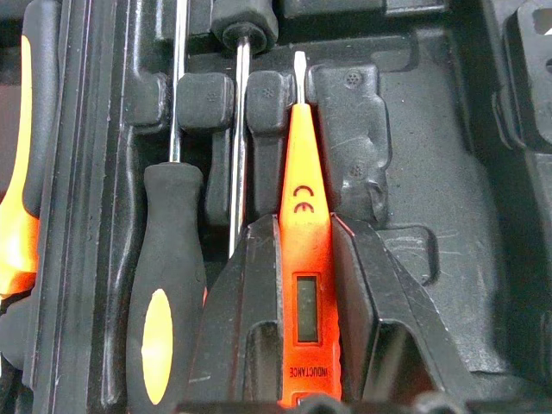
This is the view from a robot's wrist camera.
### Compare the depth of the point at (x=464, y=241) and the point at (x=362, y=295); which is closer to the camera?
the point at (x=362, y=295)

### From the point at (x=501, y=148), how far is the point at (x=464, y=241)?
3.1 cm

### How far is the point at (x=501, y=148) from me, looking through this camera?
10.5 cm

### Using depth, how far is the point at (x=90, y=285) from the point at (x=434, y=265)?
10.5 cm

### Of the point at (x=409, y=79) and the point at (x=90, y=285), which has the smaller depth?
the point at (x=90, y=285)

